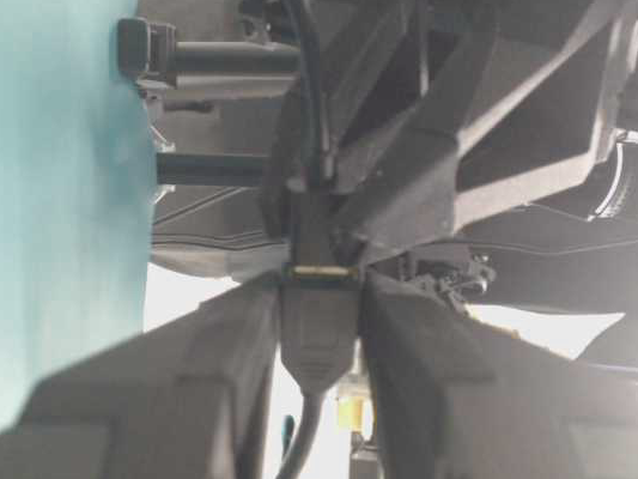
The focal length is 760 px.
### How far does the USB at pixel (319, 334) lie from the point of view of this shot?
15.9cm

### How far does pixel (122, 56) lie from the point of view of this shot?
49.6cm

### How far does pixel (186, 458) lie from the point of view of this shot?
6.9cm

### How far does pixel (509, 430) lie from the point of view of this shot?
7.6cm

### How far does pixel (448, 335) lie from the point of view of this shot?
10.3cm

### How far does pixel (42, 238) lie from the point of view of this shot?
40.4cm

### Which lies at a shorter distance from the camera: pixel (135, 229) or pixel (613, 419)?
Pixel (613, 419)

